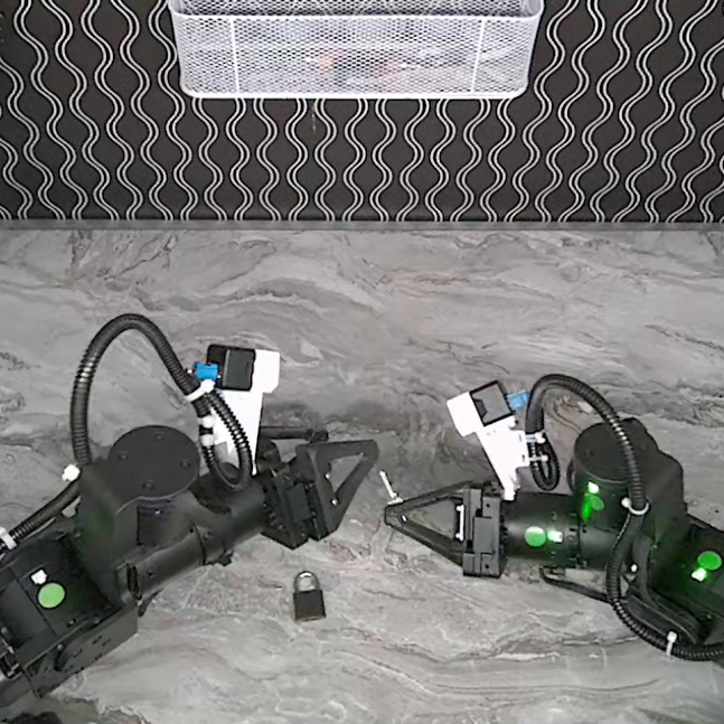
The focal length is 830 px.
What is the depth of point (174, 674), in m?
0.838
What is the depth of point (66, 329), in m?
1.113
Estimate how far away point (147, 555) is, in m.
0.524
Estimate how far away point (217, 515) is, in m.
0.578
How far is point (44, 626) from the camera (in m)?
0.503
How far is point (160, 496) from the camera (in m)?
0.495
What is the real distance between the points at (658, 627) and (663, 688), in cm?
31.7
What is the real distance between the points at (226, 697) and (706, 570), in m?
0.485
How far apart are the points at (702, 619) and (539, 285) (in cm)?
65.6
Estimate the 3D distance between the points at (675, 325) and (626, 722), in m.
0.522
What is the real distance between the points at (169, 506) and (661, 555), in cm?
34.5
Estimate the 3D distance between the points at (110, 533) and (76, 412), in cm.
7.5
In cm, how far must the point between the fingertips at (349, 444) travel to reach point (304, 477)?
8.4
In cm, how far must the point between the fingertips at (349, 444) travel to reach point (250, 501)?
11.3
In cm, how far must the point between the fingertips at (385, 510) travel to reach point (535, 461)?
13.0
